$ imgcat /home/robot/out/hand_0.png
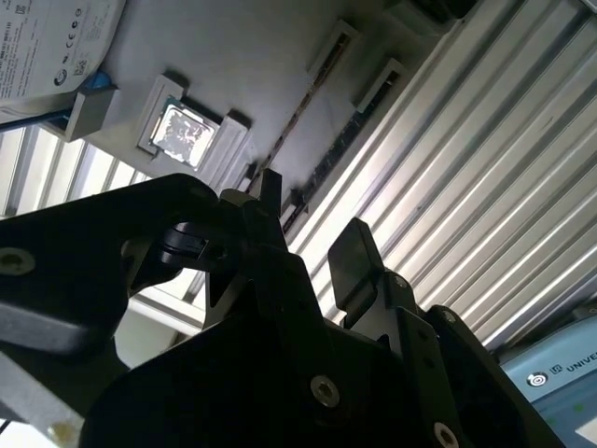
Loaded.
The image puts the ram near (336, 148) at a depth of 256 millimetres.
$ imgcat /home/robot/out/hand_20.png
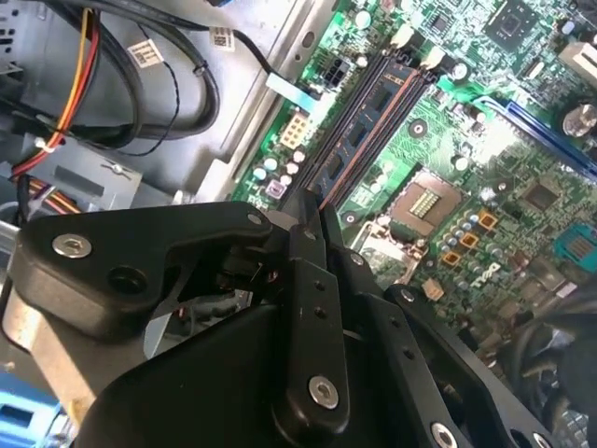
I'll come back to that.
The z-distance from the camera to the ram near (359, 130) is 224 millimetres.
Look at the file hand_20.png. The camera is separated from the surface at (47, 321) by 65 millimetres.
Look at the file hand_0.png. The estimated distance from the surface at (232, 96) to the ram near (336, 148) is 78 millimetres.
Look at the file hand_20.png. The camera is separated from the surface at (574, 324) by 225 millimetres.
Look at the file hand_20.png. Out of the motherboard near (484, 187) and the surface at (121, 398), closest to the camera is the surface at (121, 398).
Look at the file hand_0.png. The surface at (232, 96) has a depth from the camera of 242 millimetres.
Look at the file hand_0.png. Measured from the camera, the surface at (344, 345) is 83 millimetres away.
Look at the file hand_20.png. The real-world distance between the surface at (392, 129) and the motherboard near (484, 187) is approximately 81 millimetres.
